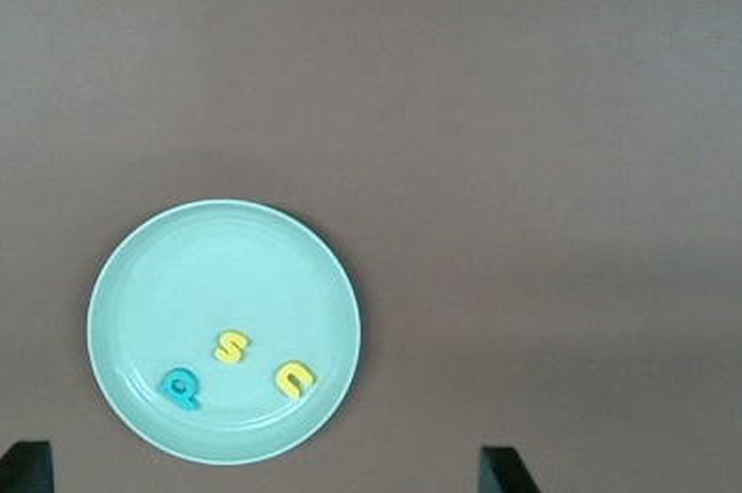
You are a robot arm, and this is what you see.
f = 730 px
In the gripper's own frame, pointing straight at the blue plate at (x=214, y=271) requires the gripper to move down.
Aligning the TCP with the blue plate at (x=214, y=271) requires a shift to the left.
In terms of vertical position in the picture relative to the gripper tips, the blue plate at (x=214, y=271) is further up.
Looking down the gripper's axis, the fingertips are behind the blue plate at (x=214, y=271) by 0.38 m.
